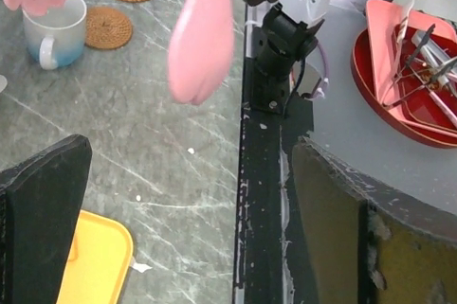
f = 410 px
Operator: Under 1000 millimetres from my fingertips to the yellow tray @ column 101, row 250?
(A) No (B) Yes
Robot: B
